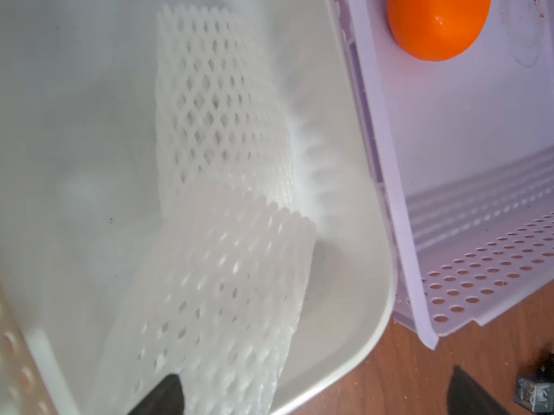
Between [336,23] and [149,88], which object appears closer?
[336,23]

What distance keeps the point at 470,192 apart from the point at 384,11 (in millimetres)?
172

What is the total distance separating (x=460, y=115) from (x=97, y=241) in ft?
0.99

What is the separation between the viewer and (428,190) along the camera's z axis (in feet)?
0.86

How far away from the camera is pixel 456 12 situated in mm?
193

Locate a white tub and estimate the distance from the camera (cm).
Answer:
[23,85], 17.6 cm

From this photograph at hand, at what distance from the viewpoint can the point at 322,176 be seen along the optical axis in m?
0.20

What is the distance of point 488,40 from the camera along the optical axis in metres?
0.29

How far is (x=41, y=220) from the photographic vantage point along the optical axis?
0.18 meters

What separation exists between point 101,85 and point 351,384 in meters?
0.25

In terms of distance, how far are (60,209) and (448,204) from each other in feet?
0.94

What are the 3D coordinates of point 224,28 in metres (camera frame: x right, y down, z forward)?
(-0.031, -0.103, 0.198)

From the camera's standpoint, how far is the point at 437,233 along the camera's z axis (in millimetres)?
267

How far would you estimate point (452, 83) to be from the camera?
0.895ft

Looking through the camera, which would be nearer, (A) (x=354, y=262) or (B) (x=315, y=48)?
(B) (x=315, y=48)

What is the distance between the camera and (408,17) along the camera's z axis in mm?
208

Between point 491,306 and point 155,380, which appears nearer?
point 155,380

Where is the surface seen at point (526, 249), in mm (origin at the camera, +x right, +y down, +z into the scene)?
(207, 33, 234)
